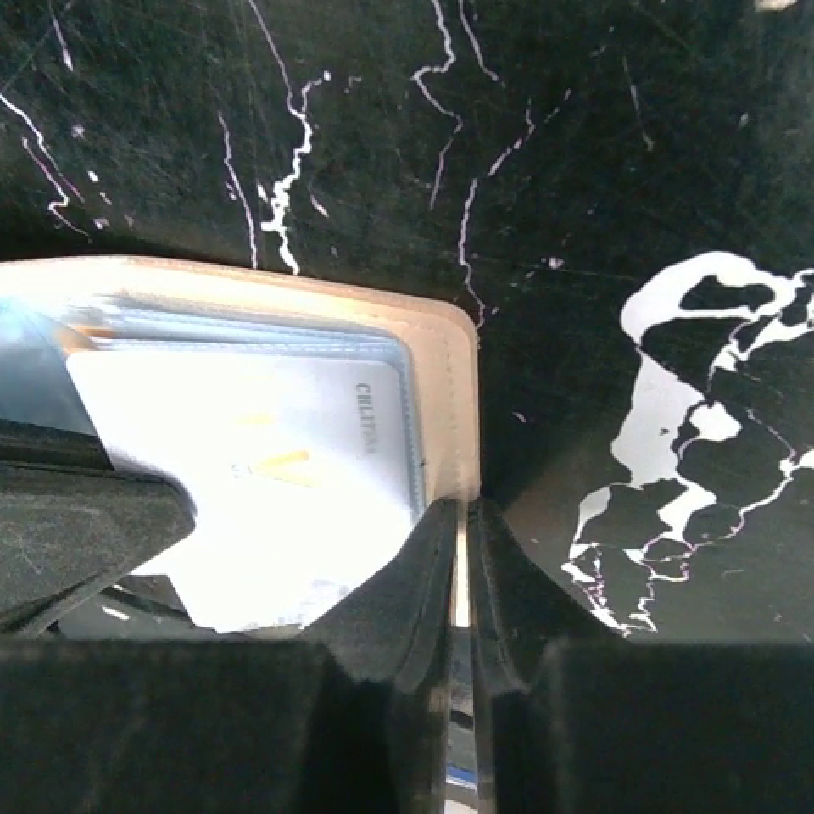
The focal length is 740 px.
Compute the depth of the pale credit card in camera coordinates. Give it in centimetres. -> Roughly 13.2 centimetres
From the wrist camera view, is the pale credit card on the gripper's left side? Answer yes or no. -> Yes
